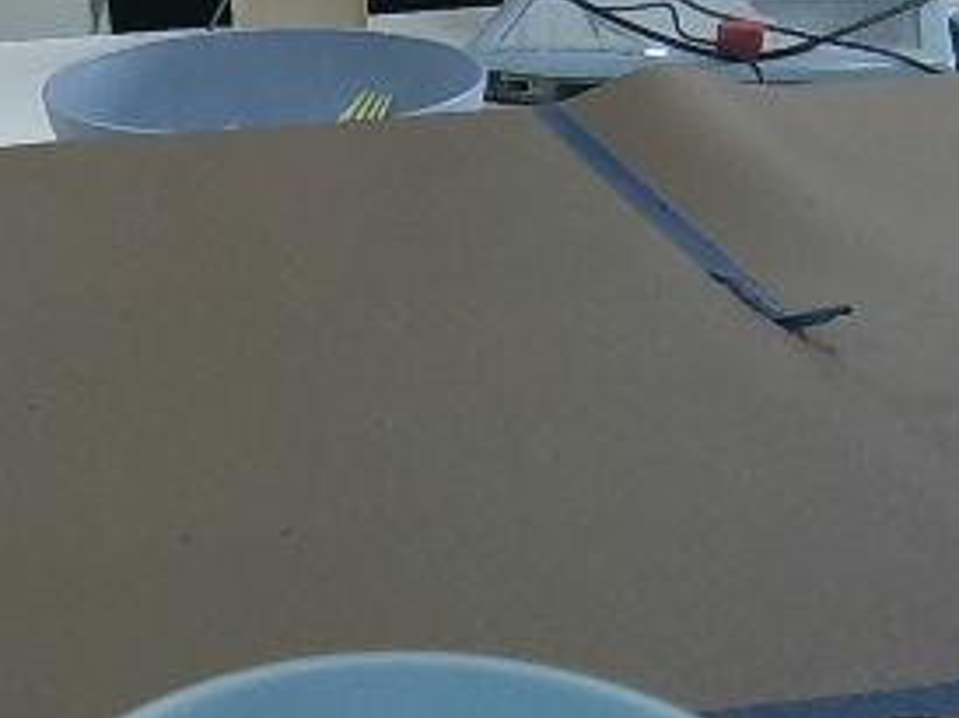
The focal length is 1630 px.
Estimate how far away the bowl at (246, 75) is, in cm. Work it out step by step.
Actual span ≈ 19.7 cm
Edge pixels: (43, 92), (472, 62)
Apparent span = sqrt((472 - 43)^2 + (92 - 62)^2) = 430 px
Distance from the camera = focal length * actual span / apparent span = 1630 * 19.7 / 430 = 74.7 cm
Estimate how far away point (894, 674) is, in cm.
29.4
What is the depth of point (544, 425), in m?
0.390
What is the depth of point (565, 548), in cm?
33.8
